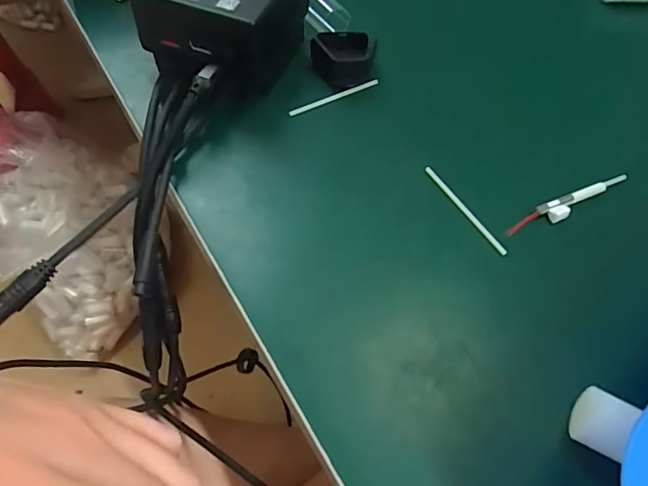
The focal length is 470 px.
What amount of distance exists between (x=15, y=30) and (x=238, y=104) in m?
1.50

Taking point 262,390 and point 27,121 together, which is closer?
point 262,390

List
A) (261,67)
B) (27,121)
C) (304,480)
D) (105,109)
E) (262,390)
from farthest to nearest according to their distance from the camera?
(105,109)
(27,121)
(262,390)
(304,480)
(261,67)

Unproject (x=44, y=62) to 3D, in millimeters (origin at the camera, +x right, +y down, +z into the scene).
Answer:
(-819, -531, 1393)

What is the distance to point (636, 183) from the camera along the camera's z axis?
0.833 feet

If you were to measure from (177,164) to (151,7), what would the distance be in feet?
0.28

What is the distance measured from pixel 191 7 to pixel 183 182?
9.0 cm

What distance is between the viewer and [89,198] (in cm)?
91.6

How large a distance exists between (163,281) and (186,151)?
70 mm

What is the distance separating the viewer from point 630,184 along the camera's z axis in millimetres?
253

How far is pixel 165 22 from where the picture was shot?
0.25m

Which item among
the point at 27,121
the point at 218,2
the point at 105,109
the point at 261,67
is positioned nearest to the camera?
the point at 218,2

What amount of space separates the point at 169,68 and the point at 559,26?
349 millimetres

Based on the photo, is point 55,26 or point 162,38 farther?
point 55,26

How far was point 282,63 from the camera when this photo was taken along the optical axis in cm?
28.6

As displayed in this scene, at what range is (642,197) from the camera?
0.833 feet

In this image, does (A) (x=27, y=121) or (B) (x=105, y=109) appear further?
(B) (x=105, y=109)

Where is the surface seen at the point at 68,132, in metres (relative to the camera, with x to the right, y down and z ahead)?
(-0.509, -0.220, 0.945)

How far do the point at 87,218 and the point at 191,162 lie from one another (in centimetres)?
73.3

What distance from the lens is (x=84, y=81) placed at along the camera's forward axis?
135.9 cm

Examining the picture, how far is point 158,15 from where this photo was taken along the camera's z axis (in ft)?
0.83

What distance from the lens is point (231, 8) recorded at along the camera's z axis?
24.0 centimetres

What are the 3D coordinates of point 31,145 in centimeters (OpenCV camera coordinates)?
(-53.2, -17.7, 86.3)
